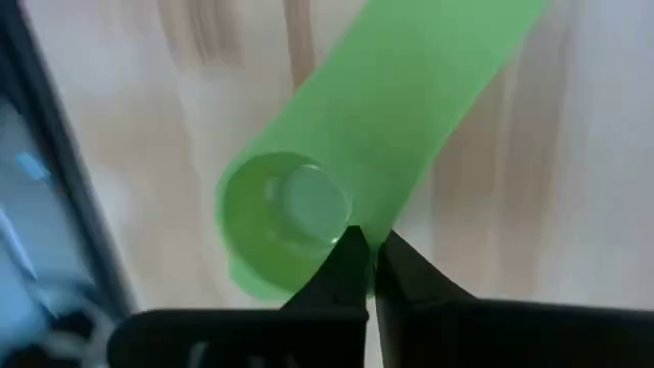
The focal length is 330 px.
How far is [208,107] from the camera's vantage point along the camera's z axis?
0.398ft

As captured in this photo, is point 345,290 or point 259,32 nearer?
point 345,290

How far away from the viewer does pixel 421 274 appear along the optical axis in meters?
0.07

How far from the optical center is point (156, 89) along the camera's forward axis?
12.2 cm

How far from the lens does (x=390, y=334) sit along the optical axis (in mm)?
73

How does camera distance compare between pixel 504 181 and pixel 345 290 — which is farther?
pixel 504 181

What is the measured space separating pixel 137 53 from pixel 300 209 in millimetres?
82

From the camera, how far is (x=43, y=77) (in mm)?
129

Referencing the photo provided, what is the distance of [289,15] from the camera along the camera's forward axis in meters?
0.11

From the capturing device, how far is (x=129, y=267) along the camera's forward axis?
15.4cm

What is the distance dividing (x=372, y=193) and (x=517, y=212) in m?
0.05

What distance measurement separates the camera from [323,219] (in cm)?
12.3

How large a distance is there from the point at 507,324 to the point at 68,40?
6.35 inches

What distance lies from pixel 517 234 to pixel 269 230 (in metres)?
0.09

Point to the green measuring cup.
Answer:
(337, 165)

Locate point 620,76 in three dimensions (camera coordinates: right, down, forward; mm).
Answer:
(84, -32, 95)

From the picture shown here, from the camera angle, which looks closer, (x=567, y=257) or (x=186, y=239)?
(x=567, y=257)

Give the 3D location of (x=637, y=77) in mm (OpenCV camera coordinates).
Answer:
(88, -32, 95)
